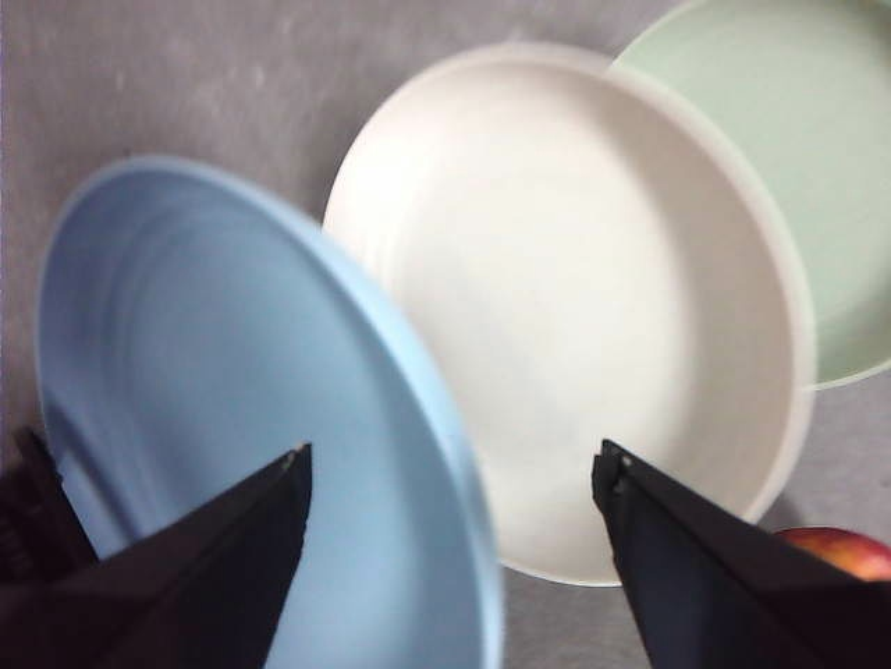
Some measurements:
left-right and up-down from the tool axis to the sage-green plate at [790, 75] - Right by 16.5 centimetres and up by 8.2 centimetres
left-right and up-down from the tool axis to the apple - Right by 18.1 centimetres and down by 12.2 centimetres
end effector to the blue plate at [212, 337] axial - 8.2 centimetres
